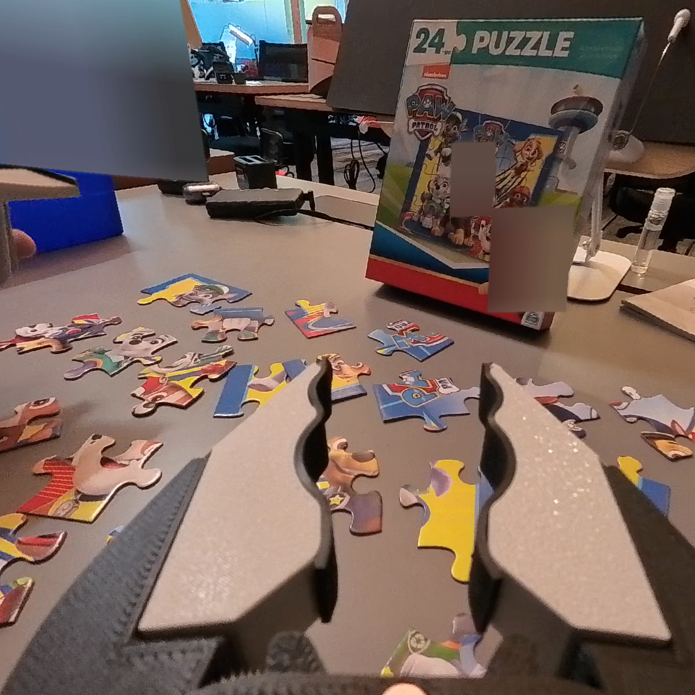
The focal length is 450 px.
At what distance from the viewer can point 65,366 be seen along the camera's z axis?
1.166 ft

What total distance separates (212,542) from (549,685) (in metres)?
0.055

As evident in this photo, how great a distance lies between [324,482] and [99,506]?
0.111 metres

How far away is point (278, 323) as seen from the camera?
40.7cm

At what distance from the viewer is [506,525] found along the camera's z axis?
7.1 cm

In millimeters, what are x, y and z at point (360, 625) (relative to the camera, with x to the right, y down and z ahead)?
(6, 113, 167)

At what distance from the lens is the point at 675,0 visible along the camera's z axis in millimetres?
337

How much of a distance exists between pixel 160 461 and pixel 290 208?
48.4 cm

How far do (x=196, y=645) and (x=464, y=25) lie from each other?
1.453ft

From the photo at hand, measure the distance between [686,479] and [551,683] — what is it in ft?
0.803

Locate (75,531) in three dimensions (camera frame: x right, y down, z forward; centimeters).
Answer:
(-12.6, 9.1, 22.3)

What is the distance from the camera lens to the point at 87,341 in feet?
1.279

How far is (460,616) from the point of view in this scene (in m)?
0.166

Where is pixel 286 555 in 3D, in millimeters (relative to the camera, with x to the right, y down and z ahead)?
(-9, 34, 70)

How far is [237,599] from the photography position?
2.51 inches

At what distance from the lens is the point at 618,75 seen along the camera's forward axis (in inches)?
12.18

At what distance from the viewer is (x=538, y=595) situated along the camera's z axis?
0.058m
